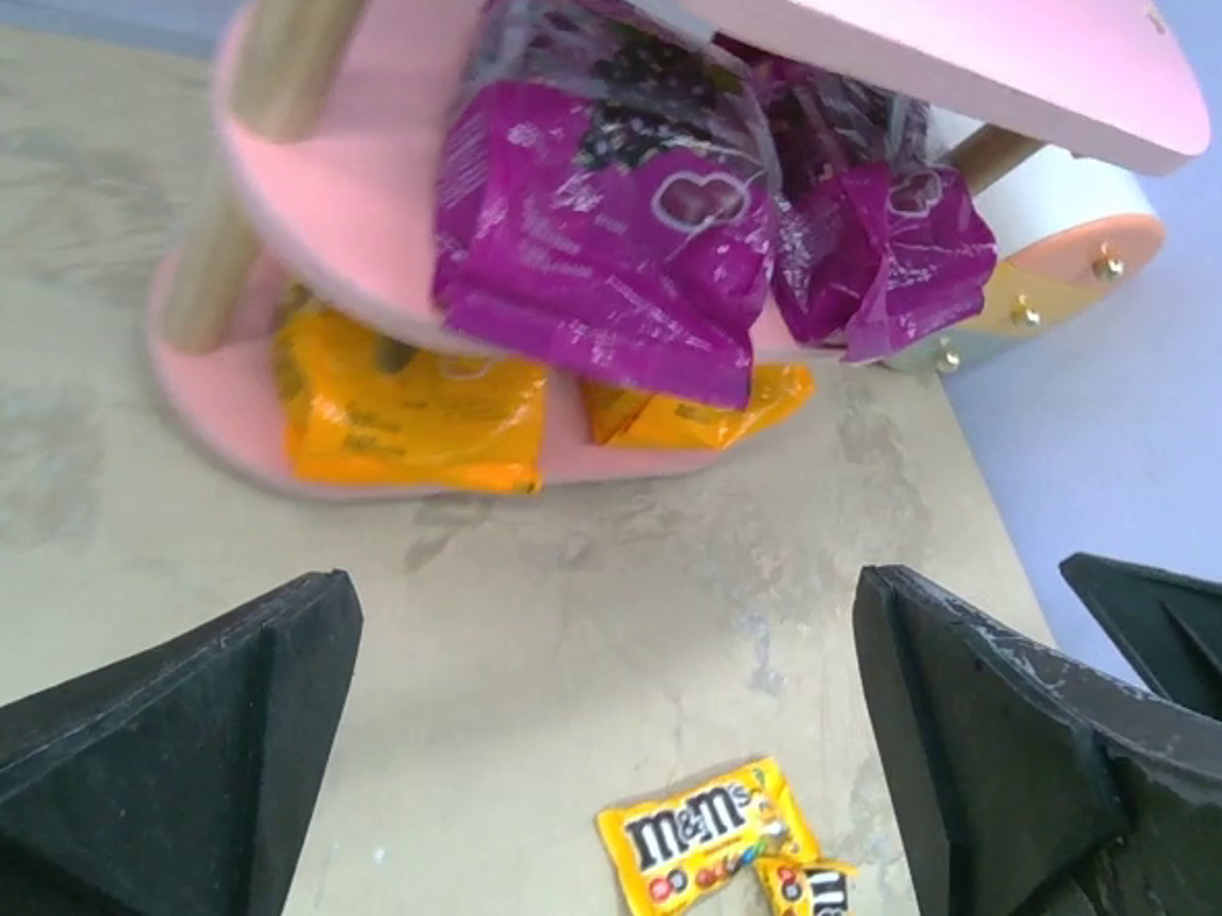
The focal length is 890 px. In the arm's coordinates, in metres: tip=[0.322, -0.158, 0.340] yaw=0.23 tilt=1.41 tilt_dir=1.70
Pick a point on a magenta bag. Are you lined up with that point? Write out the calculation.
Magenta bag: at (606, 160)
Where the gripper would land if it went straight down: (223, 825)
Offset right in the image ~ 0.035 m
Offset up in the image ~ 0.191 m
Image right, in the arm's axes = (cos(yaw), sin(yaw)) = (cos(0.23), sin(0.23)) = (0.974, 0.228)
Image up, in the arm's axes = (-sin(yaw), cos(yaw)) = (-0.228, 0.974)
Move = offset right * image right + offset up * image up = 0.035 * (0.974, 0.228) + 0.191 * (-0.228, 0.974) = (-0.009, 0.194) m
Target = tip + move = (0.322, -0.158) + (-0.009, 0.194) = (0.313, 0.036) m
Distance to move = sqrt((-0.009)**2 + 0.194**2) = 0.194 m
Lined up (within 0.02 m)? 0.194 >= 0.02, so no
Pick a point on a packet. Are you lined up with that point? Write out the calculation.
Packet: at (687, 840)
Where the gripper would land if it went straight down: (223, 825)
Offset right in the image ~ 0.235 m
Offset up in the image ~ 0.009 m
Image right, in the arm's axes = (cos(yaw), sin(yaw)) = (cos(0.23), sin(0.23)) = (0.974, 0.228)
Image up, in the arm's axes = (-sin(yaw), cos(yaw)) = (-0.228, 0.974)
Move = offset right * image right + offset up * image up = 0.235 * (0.974, 0.228) + 0.009 * (-0.228, 0.974) = (0.227, 0.062) m
Target = tip + move = (0.322, -0.158) + (0.227, 0.062) = (0.549, -0.096) m
Distance to move = sqrt(0.227**2 + 0.062**2) = 0.235 m
Lined up (within 0.02 m)? 0.235 >= 0.02, so no
